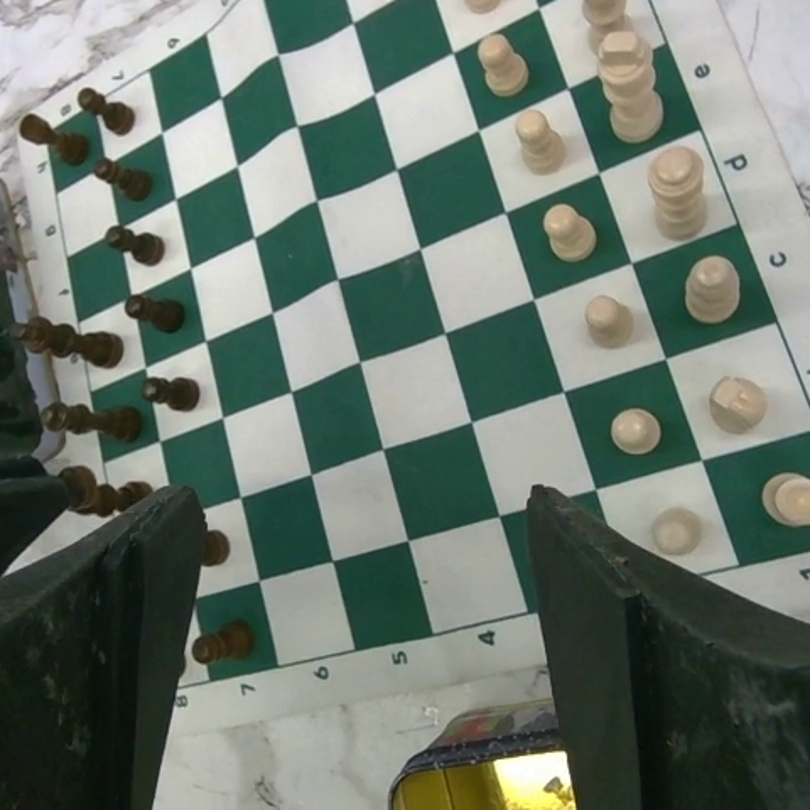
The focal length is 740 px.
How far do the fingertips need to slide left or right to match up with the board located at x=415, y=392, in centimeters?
1.7 centimeters right
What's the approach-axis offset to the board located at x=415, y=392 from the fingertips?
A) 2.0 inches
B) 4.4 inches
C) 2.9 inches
B)
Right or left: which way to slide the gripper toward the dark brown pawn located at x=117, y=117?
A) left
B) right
A)
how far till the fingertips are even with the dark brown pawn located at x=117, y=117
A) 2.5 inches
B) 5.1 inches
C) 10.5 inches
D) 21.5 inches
C)
